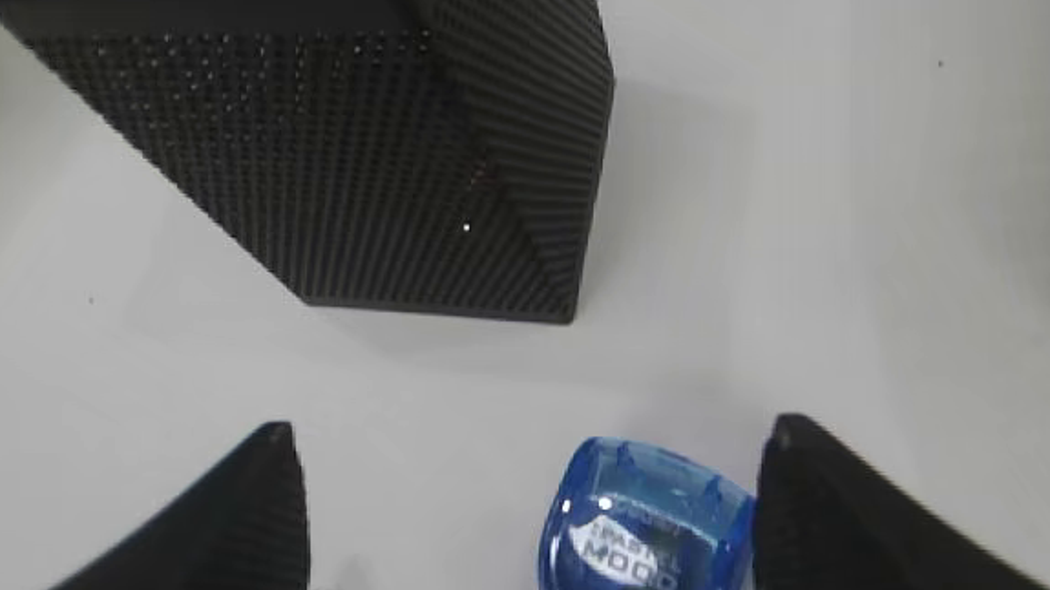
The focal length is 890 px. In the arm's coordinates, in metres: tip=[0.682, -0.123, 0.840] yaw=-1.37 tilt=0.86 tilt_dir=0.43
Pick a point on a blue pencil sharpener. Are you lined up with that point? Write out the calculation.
Blue pencil sharpener: at (649, 581)
Spot straight below the gripper: (595, 501)
Gap right in the picture ≈ 0.009 m
Gap up in the picture ≈ -0.015 m
Picture right, in the arm's axes = (cos(yaw), sin(yaw)) = (cos(-1.37), sin(-1.37)) = (0.199, -0.980)
Picture up, in the arm's axes = (-sin(yaw), cos(yaw)) = (0.980, 0.199)
Move = gap right × picture right + gap up × picture up = 0.009 × (0.199, -0.980) + (-0.015) × (0.980, 0.199) = (-0.013, -0.012) m
Target = tip + move = (0.682, -0.123) + (-0.013, -0.012) = (0.669, -0.135) m
Length of the move = √((-0.013)² + (-0.012)²) = 0.018 m
Lined up (within 0.02 m)? 0.018 < 0.02, so yes
